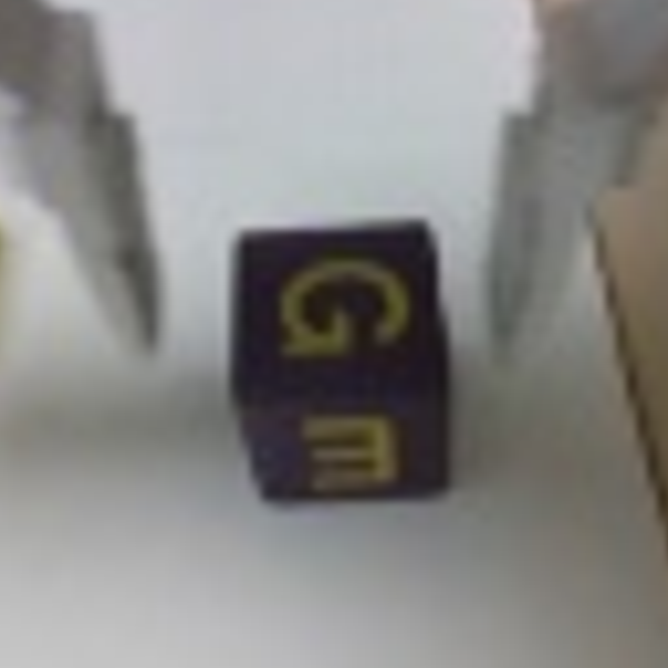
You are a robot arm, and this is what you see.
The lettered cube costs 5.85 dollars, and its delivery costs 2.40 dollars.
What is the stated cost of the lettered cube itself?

5.85 dollars

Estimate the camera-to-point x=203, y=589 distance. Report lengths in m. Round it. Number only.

0.20

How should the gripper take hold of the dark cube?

The gripper should be positioned with one finger on either side of the cube and then closed gently on its opposite faces.

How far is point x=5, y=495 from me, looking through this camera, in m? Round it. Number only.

0.21

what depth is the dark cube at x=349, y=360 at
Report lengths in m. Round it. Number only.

0.18

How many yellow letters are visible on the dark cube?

Two yellow letters are visible on the dark cube.

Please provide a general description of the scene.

A dark cube marked with yellow lettering rests on a pale surface, and grey gripper fingers extend into view from the upper left and upper right. Part of a tan object is visible along the right edge. The image is rather blurry.

